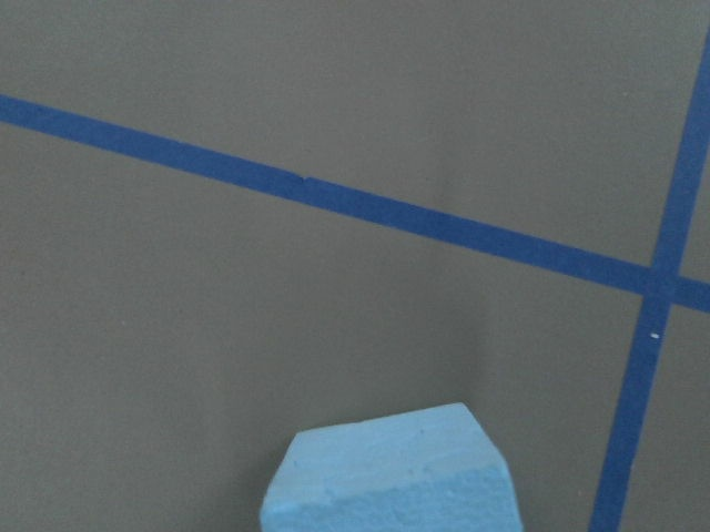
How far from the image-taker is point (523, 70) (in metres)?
0.183

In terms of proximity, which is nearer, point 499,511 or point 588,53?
point 499,511

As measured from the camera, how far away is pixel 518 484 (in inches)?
6.98

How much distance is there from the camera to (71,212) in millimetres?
187

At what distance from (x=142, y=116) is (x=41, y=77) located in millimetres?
42

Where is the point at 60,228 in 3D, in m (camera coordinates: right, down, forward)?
(-0.107, -0.014, 0.187)

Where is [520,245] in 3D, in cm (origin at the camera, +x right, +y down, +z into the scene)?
(5.8, -0.8, 18.1)

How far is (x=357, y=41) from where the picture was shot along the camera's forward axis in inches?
7.32

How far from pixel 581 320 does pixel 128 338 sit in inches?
6.30

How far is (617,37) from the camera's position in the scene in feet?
0.598

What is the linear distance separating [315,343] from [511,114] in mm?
107

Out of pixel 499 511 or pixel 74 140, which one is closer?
pixel 499 511

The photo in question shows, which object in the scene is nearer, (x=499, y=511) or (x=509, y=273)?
(x=499, y=511)

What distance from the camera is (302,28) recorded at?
187mm

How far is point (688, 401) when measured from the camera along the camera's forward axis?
0.579 feet

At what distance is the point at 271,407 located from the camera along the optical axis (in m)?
0.181

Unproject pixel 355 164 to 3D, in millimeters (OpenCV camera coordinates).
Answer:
(0, -37, 184)

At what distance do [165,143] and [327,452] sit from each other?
0.122 meters

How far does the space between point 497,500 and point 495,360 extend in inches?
2.68

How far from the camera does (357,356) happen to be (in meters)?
0.181
